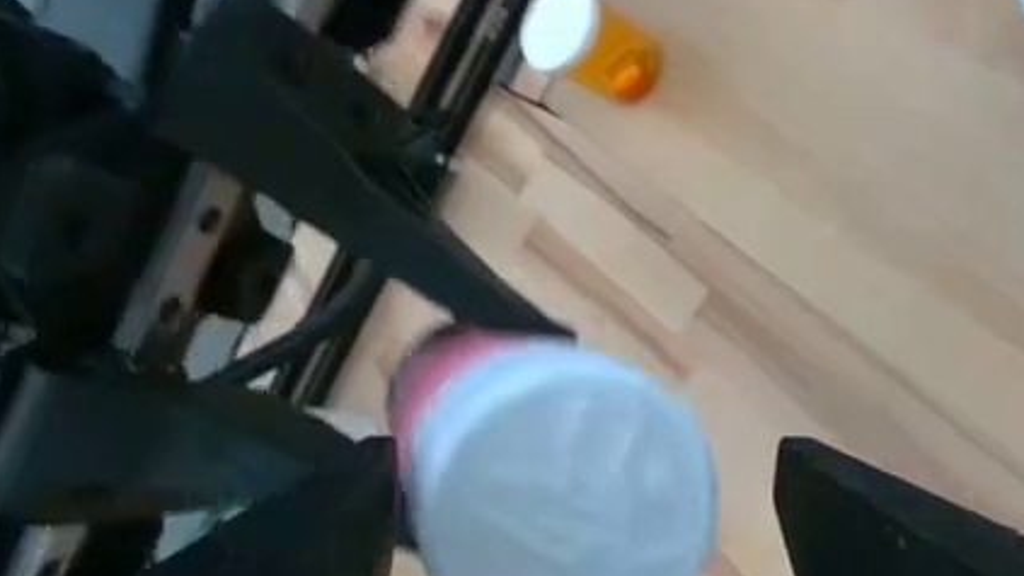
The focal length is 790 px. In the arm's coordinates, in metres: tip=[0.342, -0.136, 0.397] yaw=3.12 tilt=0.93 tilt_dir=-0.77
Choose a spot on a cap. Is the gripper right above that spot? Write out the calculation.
Cap: at (557, 494)
Where the gripper would land: (595, 465)
Gap right in the image ≈ 0.006 m, ignoring height (the point only appears left of the landing spot because of the viewpoint)
Gap up in the image ≈ -0.005 m
Image right, in the arm's axes = (cos(yaw), sin(yaw)) = (cos(3.12), sin(3.12)) = (-1.000, 0.022)
Image up, in the arm's axes = (-sin(yaw), cos(yaw)) = (-0.022, -1.000)
Move = gap right · image right + gap up · image up = 0.006 · (-1.000, 0.022) + (-0.005) · (-0.022, -1.000) = (-0.006, 0.005) m
Target = tip + move = (0.342, -0.136) + (-0.006, 0.005) = (0.336, -0.131) m
Length of the move = √((-0.006)² + 0.005²) = 0.008 m
Lined up (within 0.02 m)? 0.008 < 0.02, so yes
